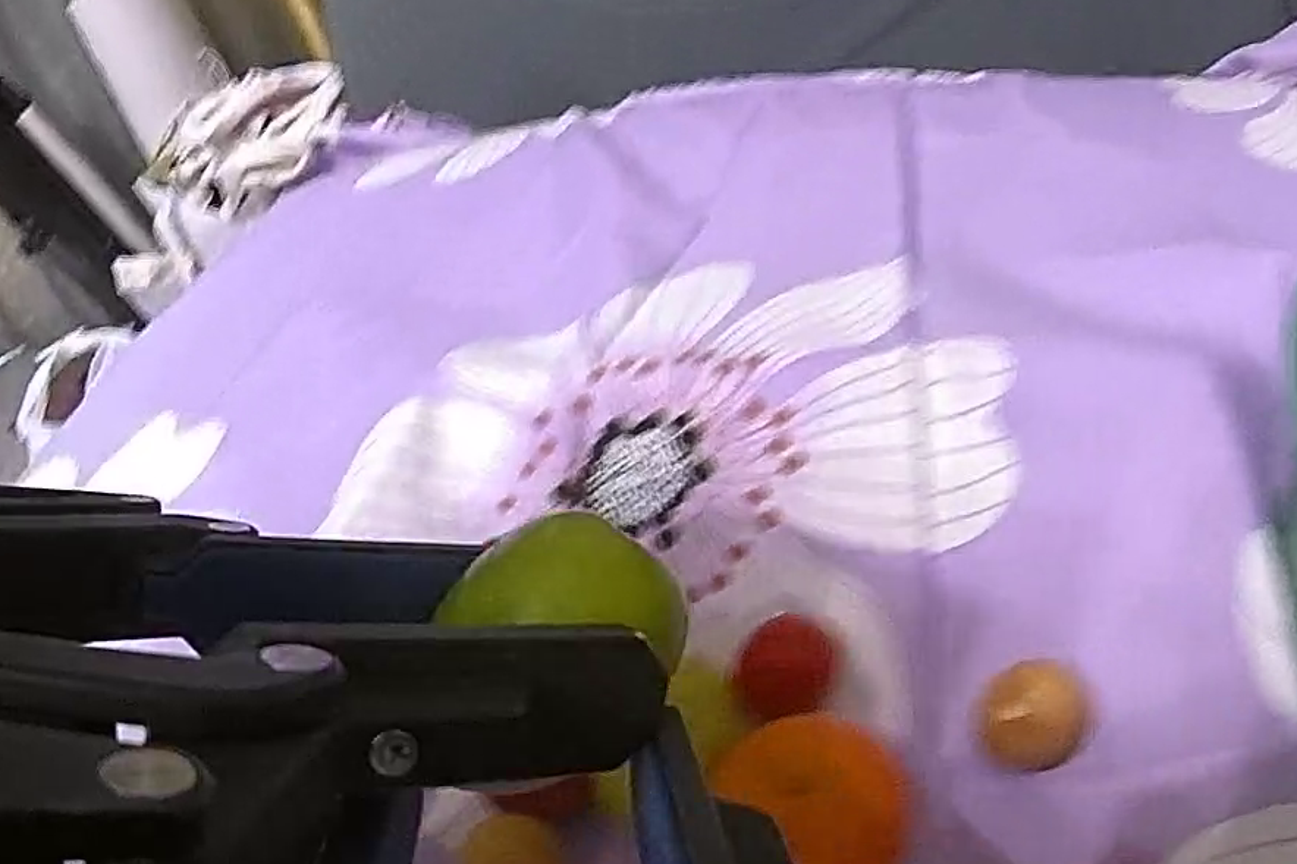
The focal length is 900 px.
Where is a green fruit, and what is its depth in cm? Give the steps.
Location: (567, 569)
Edge pixels: (476, 560), (684, 603)
Size in the image = √((684 − 476)² + (603 − 560)²) = 212 px
Physical size ≈ 2.9 cm
Distance from the camera = focal length × physical size ÷ size in the image = 900 × 2.9 ÷ 212 = 12.3 cm
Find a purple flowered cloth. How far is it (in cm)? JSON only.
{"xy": [925, 364], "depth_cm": 25.3}
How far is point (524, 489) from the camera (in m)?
0.30
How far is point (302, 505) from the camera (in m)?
0.35
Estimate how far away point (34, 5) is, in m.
1.18
